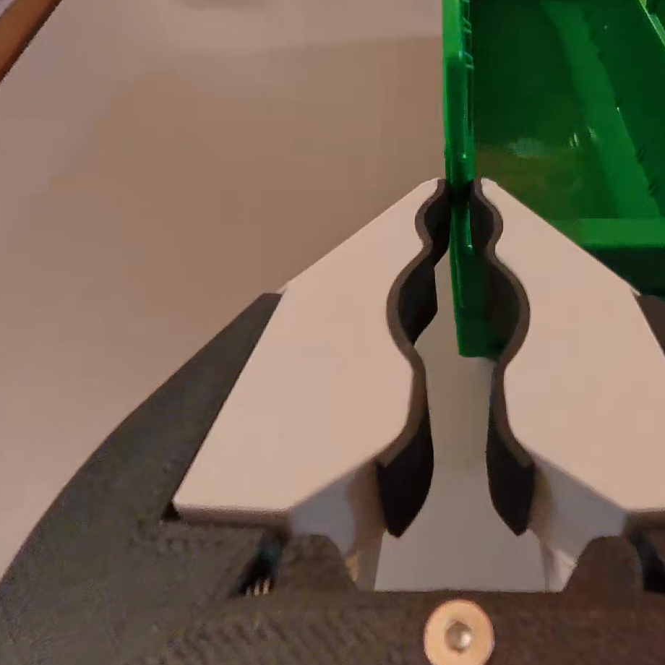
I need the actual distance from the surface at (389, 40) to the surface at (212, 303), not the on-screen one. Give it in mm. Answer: 234
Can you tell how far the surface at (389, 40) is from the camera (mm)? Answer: 374
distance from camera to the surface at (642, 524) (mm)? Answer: 61
